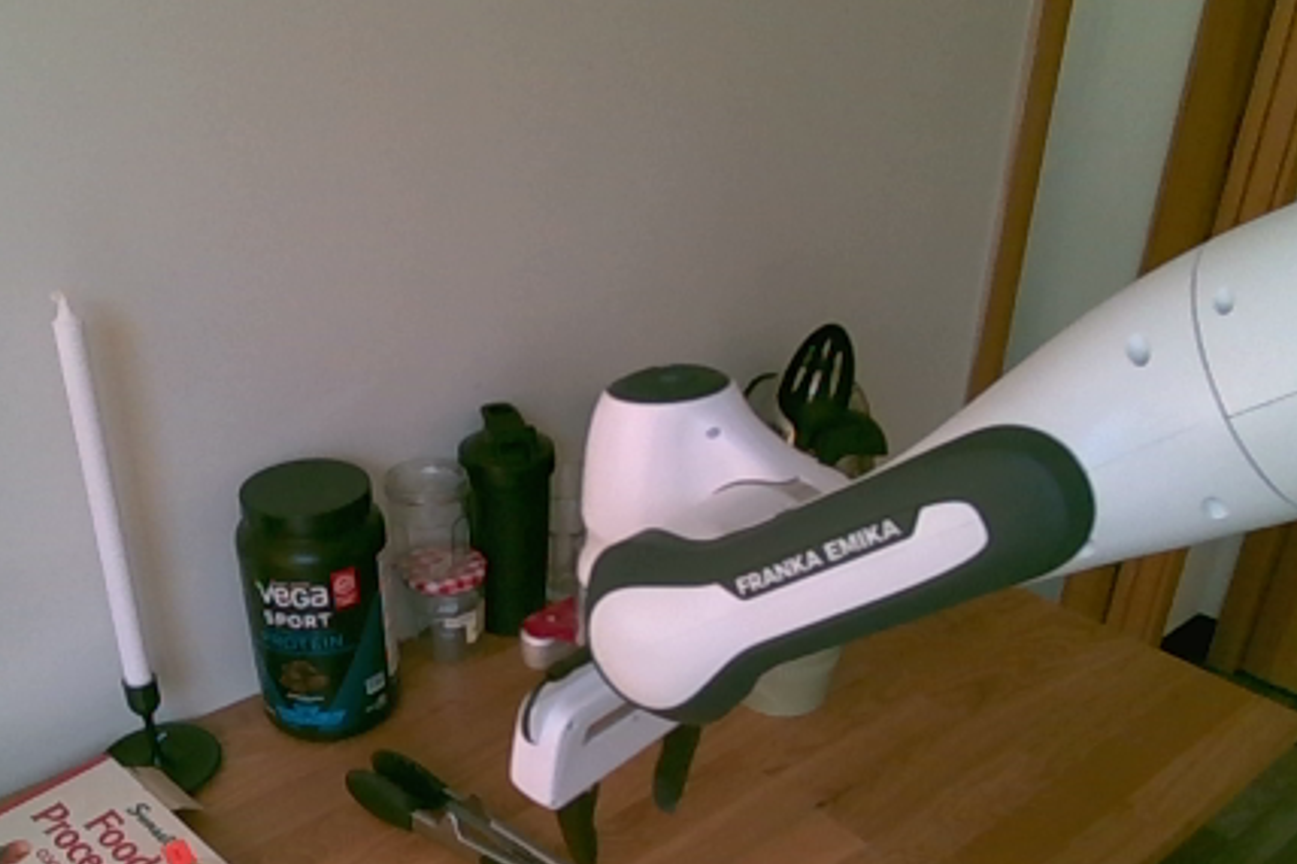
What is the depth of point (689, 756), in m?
0.858
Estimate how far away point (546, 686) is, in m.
0.715
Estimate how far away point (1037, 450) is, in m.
0.462
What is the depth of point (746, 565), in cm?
54.3
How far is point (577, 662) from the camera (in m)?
0.727
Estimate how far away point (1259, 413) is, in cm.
42.0
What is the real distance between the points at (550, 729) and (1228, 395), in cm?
40.7
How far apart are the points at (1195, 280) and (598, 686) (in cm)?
38.9
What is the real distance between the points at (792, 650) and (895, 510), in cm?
8.5
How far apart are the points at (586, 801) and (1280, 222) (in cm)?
50.2
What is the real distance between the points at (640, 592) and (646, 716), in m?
0.216
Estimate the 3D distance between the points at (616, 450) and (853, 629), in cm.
19.7
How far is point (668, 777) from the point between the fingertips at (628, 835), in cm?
5.0
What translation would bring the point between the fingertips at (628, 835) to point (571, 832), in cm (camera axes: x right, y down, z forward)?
-4.3, -1.2, -4.5
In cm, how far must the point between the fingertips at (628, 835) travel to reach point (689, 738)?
8.5
